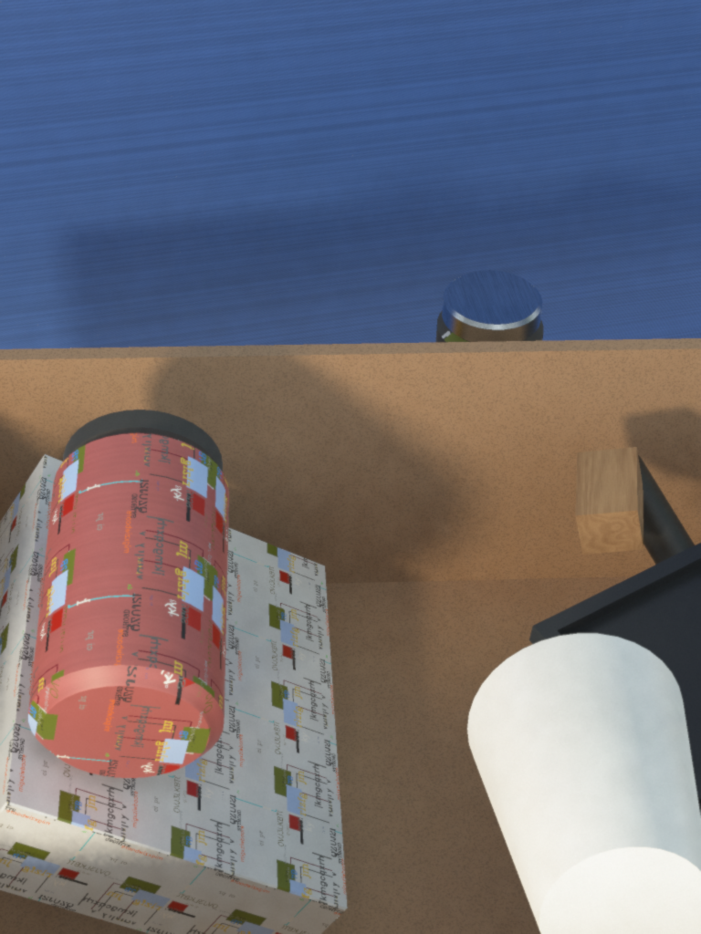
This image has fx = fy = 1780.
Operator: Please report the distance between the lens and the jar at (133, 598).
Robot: 741 millimetres
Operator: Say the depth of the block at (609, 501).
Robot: 871 millimetres
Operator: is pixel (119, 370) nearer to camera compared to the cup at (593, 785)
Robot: nope
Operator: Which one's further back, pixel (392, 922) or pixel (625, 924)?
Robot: pixel (392, 922)
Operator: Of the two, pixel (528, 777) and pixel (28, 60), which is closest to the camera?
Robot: pixel (528, 777)
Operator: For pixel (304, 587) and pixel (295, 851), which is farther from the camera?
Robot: pixel (304, 587)
